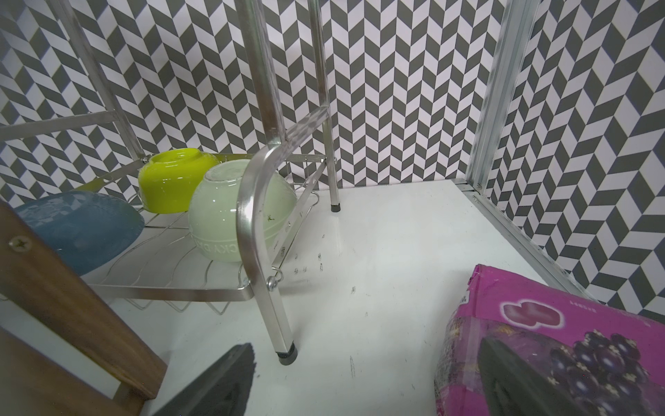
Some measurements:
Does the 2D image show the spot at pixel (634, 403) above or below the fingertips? below
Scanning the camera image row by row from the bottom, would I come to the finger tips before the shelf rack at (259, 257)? yes
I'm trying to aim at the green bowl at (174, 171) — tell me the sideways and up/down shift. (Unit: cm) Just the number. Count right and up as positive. -21.8, 0.6
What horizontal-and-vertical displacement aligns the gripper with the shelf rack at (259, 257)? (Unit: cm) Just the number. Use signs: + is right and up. -5.9, 0.0
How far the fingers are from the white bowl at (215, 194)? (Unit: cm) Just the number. 17.9
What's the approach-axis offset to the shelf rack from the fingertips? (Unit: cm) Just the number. 5.7
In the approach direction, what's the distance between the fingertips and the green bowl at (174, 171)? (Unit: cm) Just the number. 21.6
